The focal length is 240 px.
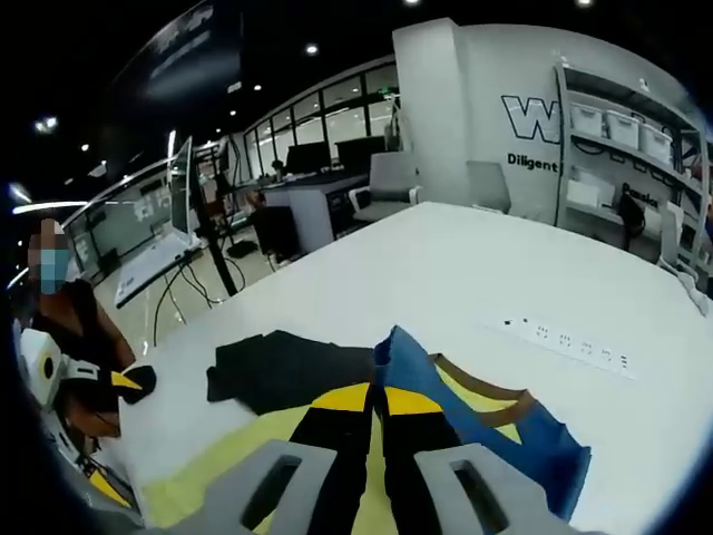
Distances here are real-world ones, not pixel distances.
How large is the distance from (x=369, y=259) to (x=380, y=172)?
5.804 ft

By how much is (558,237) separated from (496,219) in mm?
236

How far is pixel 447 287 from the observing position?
40.9cm

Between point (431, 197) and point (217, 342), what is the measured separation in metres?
2.36

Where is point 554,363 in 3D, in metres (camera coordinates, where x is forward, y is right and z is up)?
(0.226, 0.246, -0.112)

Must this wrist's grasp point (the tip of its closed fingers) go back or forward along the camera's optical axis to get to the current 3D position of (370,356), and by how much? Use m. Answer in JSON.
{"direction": "forward", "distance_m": 0.161}

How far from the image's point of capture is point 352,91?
2.88m

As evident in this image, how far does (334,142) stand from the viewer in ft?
11.70

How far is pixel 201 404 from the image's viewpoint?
227 mm

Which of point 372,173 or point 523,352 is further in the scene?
point 372,173

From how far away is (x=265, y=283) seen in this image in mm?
491

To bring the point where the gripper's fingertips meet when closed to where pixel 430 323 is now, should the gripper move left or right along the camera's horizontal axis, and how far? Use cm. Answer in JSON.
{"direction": "right", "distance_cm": 7.9}

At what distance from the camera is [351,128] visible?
325.4cm

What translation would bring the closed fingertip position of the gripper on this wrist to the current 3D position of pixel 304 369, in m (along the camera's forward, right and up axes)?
(0.150, -0.094, -0.060)

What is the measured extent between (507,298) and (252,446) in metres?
0.43

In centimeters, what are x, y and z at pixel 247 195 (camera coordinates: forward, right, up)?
(398.1, -238.7, 165.1)

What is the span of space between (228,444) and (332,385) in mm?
151

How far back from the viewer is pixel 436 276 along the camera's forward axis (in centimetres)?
44.1

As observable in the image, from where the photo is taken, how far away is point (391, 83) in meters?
2.48

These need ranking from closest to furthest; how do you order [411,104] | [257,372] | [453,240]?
[257,372]
[453,240]
[411,104]

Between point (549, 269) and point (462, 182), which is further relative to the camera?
point (462, 182)

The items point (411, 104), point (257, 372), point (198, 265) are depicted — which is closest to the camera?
point (257, 372)

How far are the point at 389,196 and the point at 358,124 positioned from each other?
2.08m

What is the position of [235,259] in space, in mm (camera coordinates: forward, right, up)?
(2723, -1749, 266)

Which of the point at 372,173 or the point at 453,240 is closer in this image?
the point at 453,240

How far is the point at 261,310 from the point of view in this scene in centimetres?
40.6

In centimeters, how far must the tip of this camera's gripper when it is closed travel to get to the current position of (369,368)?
15.5
